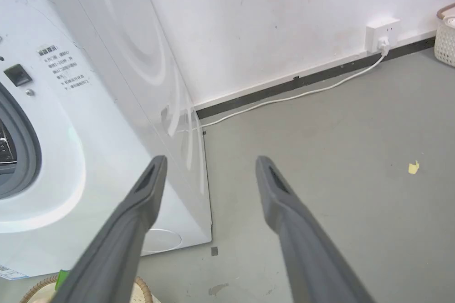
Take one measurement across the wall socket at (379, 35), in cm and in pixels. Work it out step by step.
Actual span ~ 10.9 cm
Opposite edges: (365, 35), (398, 35)
Apparent span = 398 - 365 = 33 px
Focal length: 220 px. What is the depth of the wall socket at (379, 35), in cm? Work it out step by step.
Depth = focal length * actual span / apparent span = 220 * 10.9 / 33 = 72.7 cm
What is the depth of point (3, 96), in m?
0.269
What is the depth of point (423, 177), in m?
0.492
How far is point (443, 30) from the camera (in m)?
0.662
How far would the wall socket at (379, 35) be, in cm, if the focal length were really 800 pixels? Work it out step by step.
Depth = focal length * actual span / apparent span = 800 * 10.9 / 33 = 264.2 cm
